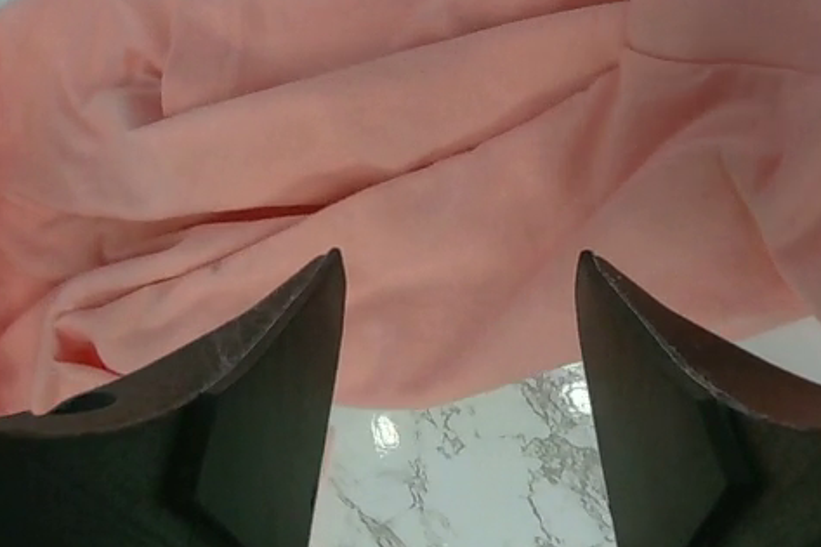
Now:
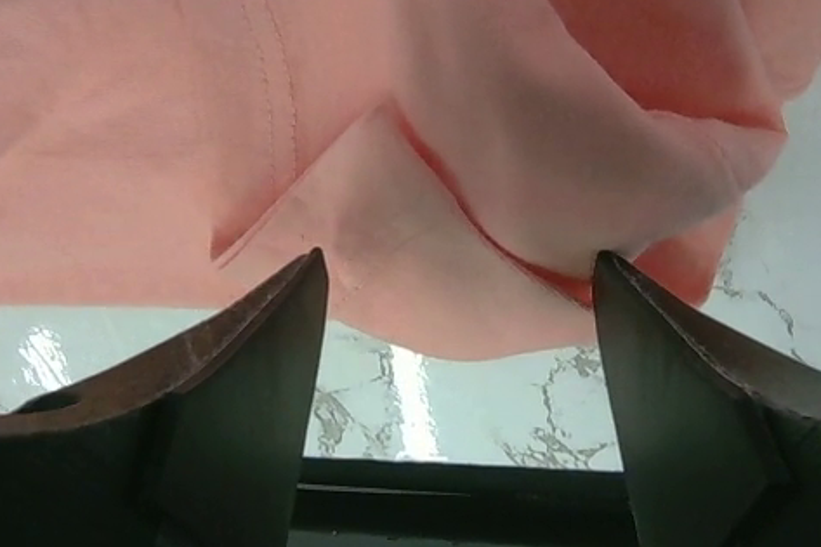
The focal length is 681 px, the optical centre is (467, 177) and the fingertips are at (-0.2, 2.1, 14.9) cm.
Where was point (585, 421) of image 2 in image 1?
[570, 525]
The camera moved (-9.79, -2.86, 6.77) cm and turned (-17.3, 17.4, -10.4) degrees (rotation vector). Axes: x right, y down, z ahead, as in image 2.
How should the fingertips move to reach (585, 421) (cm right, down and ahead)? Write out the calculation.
Same point in image 1: (570, 525)
Lens distortion: small
Corrected for the turn = (570, 525) rotated by (17.3, -17.4, 10.4) degrees = (320, 290)
Disparity in x = 320 - 585 = -265 px
Pixels from centre = 320 - 467 = -147 px
Depth = (focal length · move right - pixels from centre · move ahead) / disparity = (681 · (-9.79) - (-147) · 6.77) / (-265) = (-6666.99 - (-995.19)) / (-265) = -5671.8 / (-265) = 21.4 cm
Right of the camera = (x - centre x) · depth / focal length = (585 - 467) · 21.4 / 681 = 3.7 cm
Down from the camera = (y - centre y) · depth / focal length = (421 - 177) · 21.4 / 681 = 7.7 cm
From the fingertips = (right, down, depth) - fingertips = (3.7, 7.7, 21.4) - (-0.2, 2.1, 14.9) = (3.9, 5.6, 6.5) cm
If I closed now, would that point be between the fingertips? no
